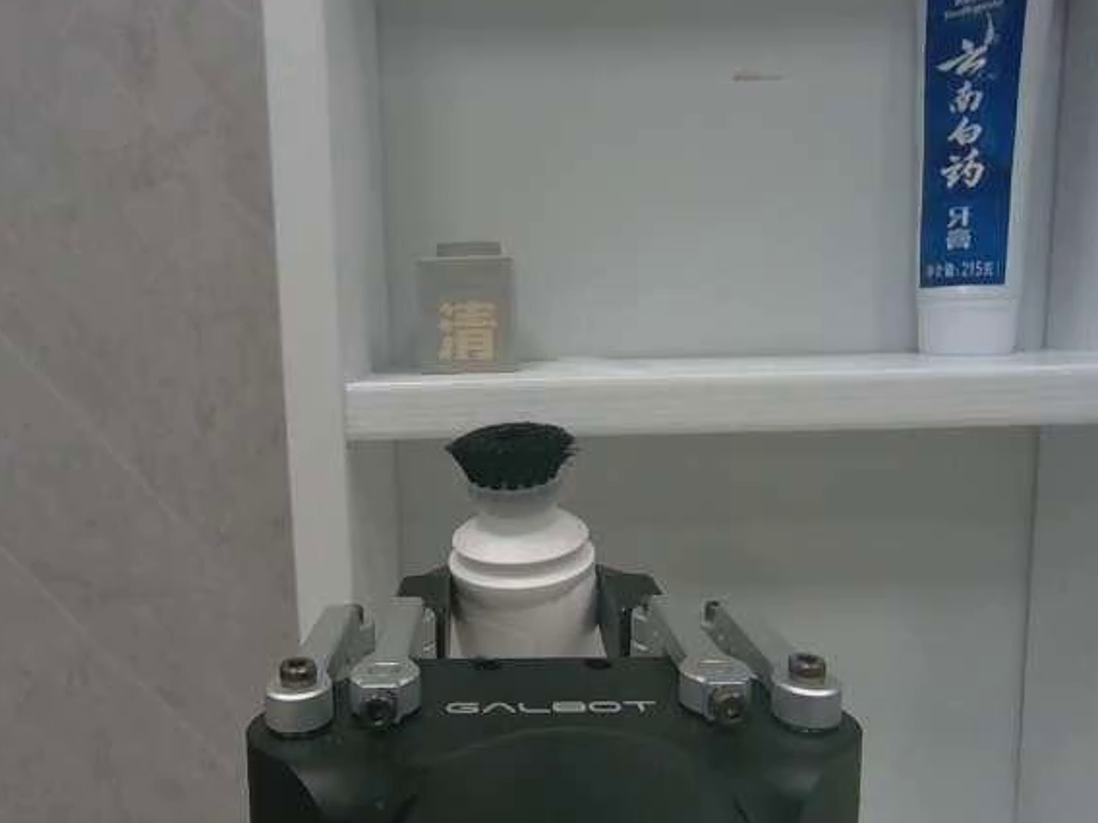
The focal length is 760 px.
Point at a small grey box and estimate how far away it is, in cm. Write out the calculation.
Pixel: (466, 304)
Edge pixels: (418, 309), (513, 309)
Apparent size = 513 - 418 = 95 px
Real size ≈ 3.3 cm
Distance from the camera = focal length · real size / apparent size = 760 · 3.3 / 95 = 26.4 cm
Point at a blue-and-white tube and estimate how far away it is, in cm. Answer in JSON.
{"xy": [971, 147], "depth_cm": 27.4}
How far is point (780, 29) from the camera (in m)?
0.301
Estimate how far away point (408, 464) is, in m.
0.329
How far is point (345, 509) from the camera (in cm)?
23.2
